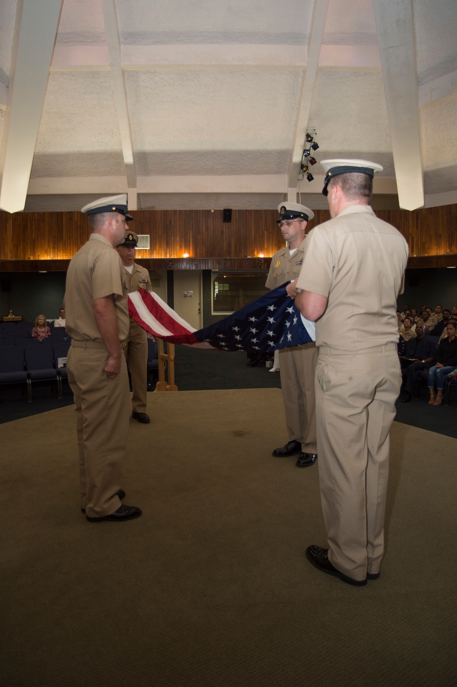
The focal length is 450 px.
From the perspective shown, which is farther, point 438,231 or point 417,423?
point 438,231

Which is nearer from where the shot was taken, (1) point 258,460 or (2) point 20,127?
(1) point 258,460

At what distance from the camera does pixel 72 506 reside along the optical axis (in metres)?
2.88

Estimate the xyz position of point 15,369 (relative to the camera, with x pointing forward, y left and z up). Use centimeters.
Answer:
(648, 303, -37)

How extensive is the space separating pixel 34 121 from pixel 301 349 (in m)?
11.3

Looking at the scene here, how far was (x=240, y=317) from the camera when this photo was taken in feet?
11.2

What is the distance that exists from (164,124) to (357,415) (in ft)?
42.5

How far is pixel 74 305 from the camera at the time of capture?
257 cm

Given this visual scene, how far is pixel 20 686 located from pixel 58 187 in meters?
15.0

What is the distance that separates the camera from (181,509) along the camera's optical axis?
2830 millimetres

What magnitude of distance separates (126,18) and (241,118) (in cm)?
369

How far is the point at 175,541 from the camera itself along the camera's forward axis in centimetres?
244

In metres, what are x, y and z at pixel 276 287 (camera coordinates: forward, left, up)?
(3.71, -0.39, 0.46)

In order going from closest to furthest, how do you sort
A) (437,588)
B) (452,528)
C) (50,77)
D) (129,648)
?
(129,648) < (437,588) < (452,528) < (50,77)

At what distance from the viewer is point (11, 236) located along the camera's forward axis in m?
14.9

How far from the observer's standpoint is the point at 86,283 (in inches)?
99.3

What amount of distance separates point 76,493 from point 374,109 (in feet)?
43.0

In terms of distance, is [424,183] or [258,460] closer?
[258,460]

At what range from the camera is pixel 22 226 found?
48.9 ft

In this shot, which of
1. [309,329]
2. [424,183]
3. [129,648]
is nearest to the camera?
[129,648]

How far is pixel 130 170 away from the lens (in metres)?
13.8

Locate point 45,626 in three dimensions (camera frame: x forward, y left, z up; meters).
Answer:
(1.79, 0.72, -1.11)

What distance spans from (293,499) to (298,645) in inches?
50.0
